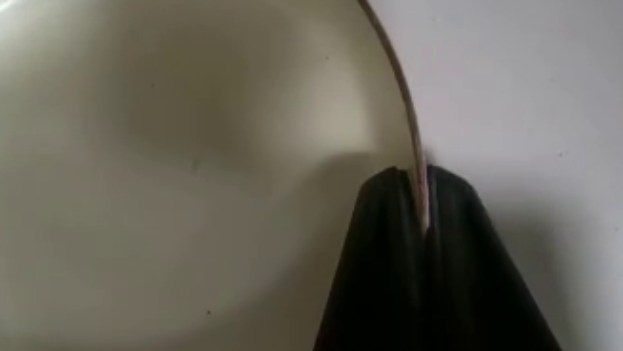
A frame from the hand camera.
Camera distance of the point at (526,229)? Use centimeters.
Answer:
12.7 centimeters from the camera.
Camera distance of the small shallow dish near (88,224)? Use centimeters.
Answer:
16.7 centimeters from the camera.
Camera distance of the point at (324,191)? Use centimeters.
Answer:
15.0 centimeters from the camera.
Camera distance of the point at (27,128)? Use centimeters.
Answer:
17.5 centimeters from the camera.
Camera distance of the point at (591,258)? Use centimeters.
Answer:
12.1 centimeters from the camera.
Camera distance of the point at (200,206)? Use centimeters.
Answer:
16.2 centimeters from the camera.
